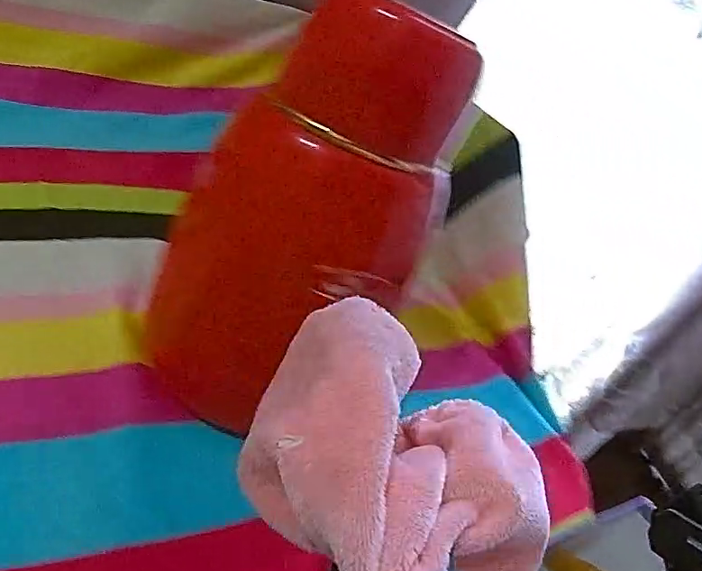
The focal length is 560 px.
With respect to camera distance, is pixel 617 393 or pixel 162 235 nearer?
pixel 162 235

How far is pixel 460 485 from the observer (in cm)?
11.3

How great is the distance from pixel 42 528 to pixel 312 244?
17.1cm

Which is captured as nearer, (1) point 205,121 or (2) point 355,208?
(2) point 355,208

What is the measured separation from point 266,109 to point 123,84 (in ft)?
1.271

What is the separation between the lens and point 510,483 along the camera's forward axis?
0.112 m

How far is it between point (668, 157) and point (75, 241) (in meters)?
1.139

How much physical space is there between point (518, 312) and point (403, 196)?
0.266 metres

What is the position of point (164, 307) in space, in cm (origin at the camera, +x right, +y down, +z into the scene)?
(-9.4, 0.8, 27.0)

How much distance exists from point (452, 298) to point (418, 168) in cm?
28.1

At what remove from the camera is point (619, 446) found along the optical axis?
5.542 feet

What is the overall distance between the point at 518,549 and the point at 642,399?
4.294ft

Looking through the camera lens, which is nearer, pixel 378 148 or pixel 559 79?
pixel 378 148

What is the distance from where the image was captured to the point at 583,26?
790 millimetres

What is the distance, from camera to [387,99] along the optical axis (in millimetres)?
215

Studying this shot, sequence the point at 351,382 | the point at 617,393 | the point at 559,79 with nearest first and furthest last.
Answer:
1. the point at 351,382
2. the point at 559,79
3. the point at 617,393

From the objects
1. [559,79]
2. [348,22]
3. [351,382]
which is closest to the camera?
[351,382]

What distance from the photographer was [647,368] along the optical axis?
116.2cm

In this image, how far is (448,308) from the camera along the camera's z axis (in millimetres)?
496

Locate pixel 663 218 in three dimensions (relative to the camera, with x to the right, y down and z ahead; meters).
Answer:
(0.730, -0.192, 1.169)

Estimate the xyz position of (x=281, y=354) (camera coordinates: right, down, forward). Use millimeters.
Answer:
(-32, 31, 253)

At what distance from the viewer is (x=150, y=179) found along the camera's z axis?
0.476 meters

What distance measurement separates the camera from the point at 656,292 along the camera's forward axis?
44.44 inches
